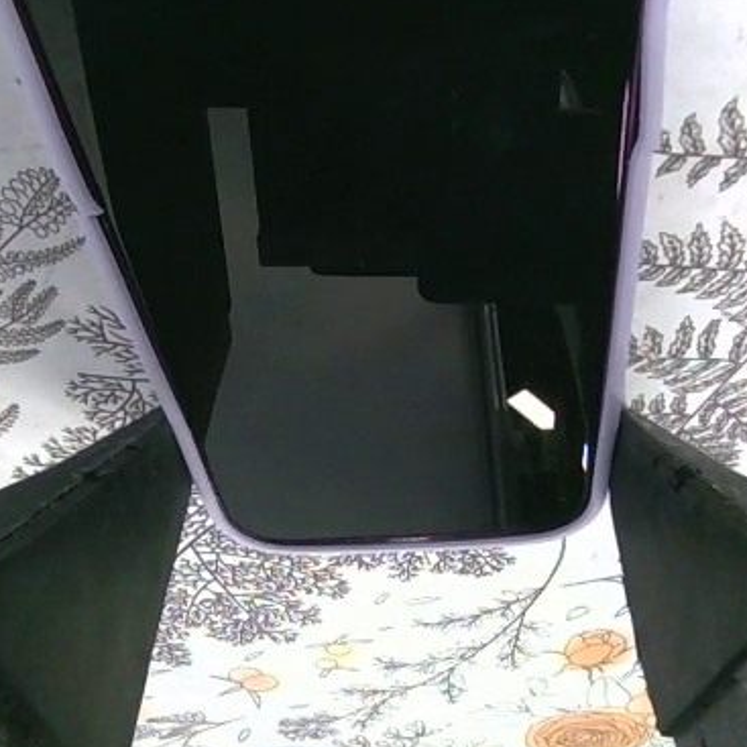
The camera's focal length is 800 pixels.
Please find the distance between the phone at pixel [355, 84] and the gripper's fingertips.
0.070 m
